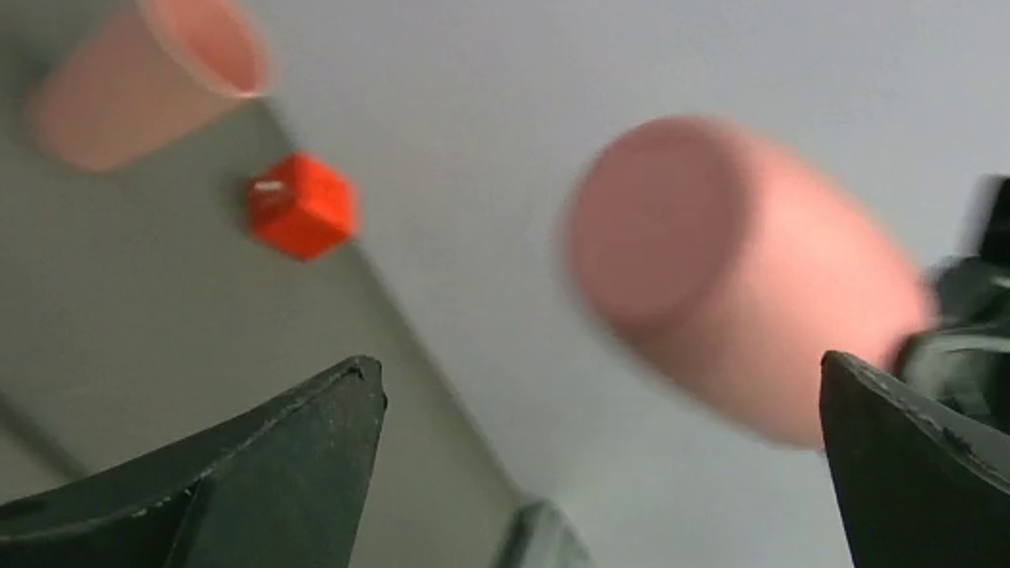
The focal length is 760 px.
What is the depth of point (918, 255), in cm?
69.7
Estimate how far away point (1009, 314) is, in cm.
27.0
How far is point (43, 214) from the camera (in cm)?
44.2
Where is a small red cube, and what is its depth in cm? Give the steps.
Position in the image: (299, 205)
Opposite edges: (253, 236), (346, 181)
Size in the image = sqrt((346 - 253)^2 + (236 - 181)^2) = 108 px
True size: about 8.7 cm
Depth = focal length * true size / size in the image = 760 * 8.7 / 108 = 61.2 cm
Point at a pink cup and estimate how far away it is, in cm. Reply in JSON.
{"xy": [746, 274], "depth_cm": 17.1}
